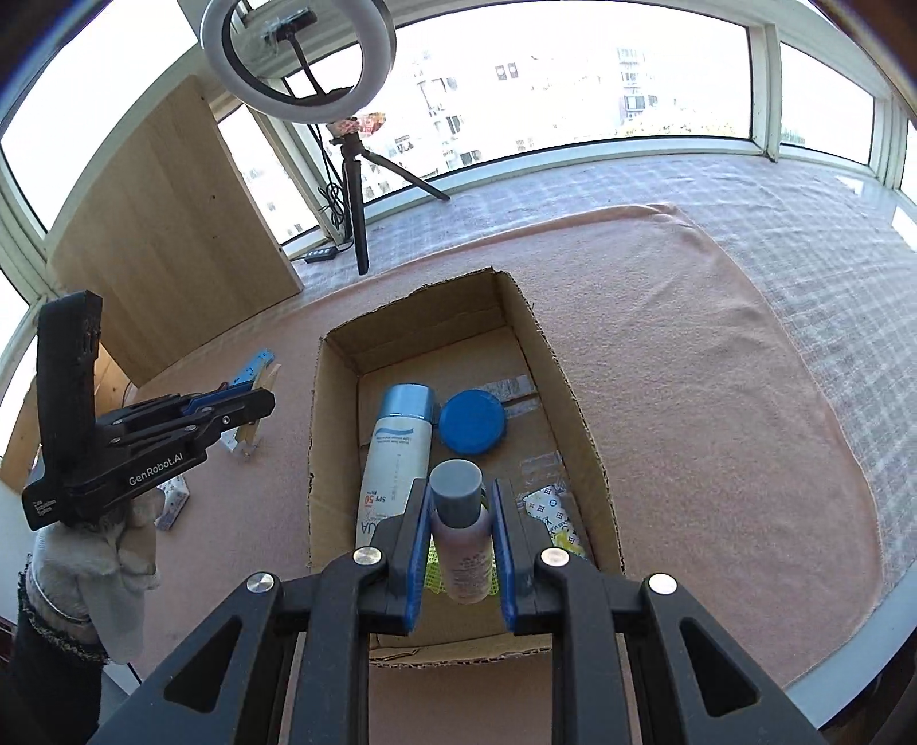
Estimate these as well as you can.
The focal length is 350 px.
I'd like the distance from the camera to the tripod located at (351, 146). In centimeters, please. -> 36.4 centimeters
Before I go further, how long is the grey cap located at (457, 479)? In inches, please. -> 0.8 inches
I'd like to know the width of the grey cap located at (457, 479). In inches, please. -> 0.5 inches
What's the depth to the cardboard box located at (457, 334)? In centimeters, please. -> 31.5 centimeters
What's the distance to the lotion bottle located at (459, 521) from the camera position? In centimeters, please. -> 9.9 centimeters
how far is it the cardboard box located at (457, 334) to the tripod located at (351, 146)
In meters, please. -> 0.313 meters
